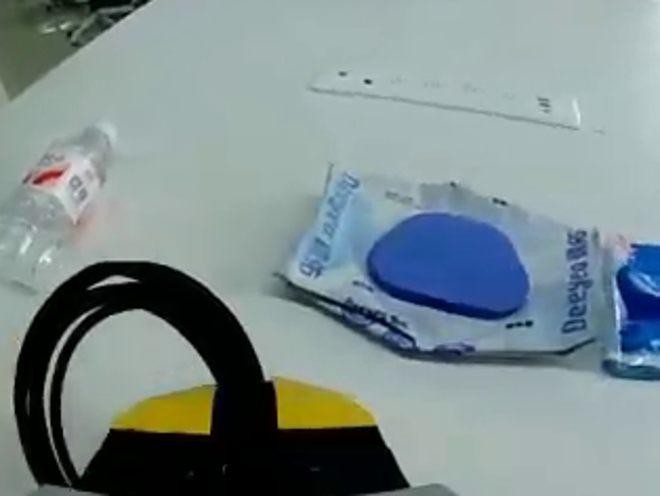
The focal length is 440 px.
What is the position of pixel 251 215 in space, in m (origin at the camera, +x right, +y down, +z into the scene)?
(-0.061, -0.025, 0.342)

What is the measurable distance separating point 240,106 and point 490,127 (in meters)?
0.258

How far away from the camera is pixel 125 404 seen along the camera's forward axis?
241mm

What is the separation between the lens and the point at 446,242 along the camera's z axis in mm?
297

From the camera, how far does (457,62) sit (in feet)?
1.575

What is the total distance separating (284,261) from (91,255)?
15.8 centimetres

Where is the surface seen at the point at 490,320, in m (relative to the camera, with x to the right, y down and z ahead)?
(0.102, 0.047, 0.266)

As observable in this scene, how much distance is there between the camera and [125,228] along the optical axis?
1.107ft

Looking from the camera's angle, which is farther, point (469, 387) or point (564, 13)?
point (564, 13)

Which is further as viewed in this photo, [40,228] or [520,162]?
[520,162]

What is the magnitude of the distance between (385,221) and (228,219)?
0.121 metres

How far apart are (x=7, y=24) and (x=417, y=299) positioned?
15.398 ft

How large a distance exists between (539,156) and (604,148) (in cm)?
8.3

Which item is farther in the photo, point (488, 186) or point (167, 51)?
point (167, 51)

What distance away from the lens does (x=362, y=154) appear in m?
0.381

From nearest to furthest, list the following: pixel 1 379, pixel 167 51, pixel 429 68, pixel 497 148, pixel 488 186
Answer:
pixel 1 379, pixel 488 186, pixel 497 148, pixel 429 68, pixel 167 51

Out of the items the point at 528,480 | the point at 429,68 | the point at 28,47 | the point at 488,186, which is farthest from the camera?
the point at 28,47

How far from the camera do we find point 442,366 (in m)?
0.256

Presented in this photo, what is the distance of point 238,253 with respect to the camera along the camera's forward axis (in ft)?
1.042

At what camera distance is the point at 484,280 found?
0.911 ft

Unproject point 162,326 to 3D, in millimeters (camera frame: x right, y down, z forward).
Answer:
(-108, 55, 278)

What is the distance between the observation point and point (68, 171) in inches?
12.36

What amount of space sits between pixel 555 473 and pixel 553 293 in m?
0.115
